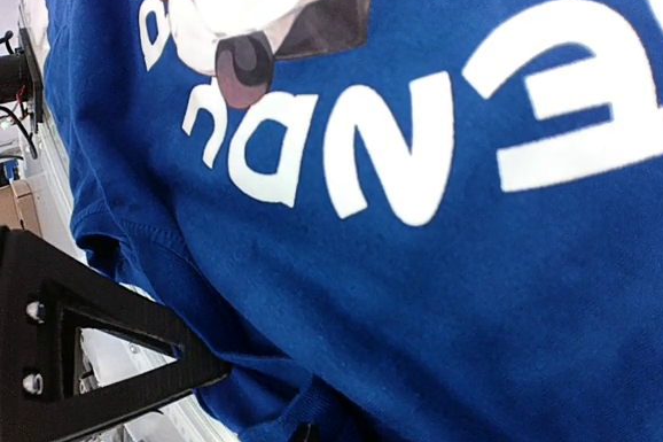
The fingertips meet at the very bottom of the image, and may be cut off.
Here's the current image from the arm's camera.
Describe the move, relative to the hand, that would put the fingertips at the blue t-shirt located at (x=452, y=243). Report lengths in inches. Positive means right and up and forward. [1, 2, 0]
